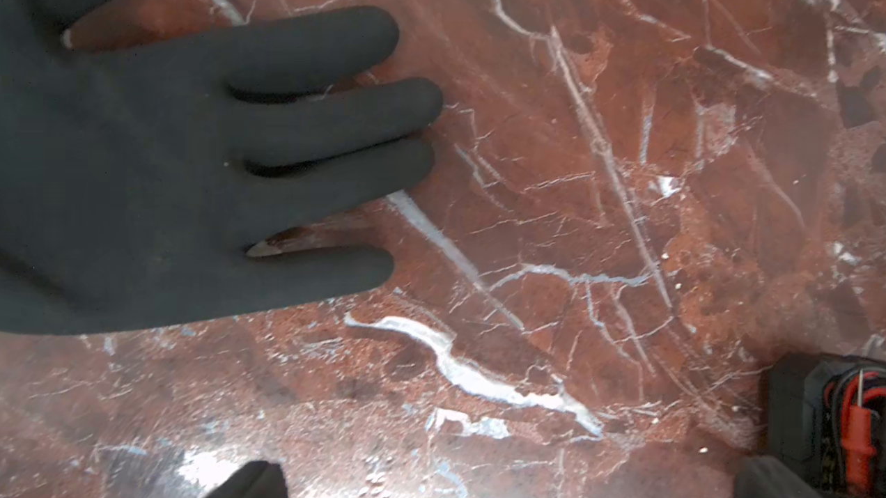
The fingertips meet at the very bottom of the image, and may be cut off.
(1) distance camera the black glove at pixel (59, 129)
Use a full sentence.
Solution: The distance from the camera to the black glove is 15 cm.
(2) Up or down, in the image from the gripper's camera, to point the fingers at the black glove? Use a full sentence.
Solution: In the camera picture, the jaws need to travel toward the black glove by going up.
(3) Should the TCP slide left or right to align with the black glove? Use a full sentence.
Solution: To line up with the black glove, the gripper must shift left.
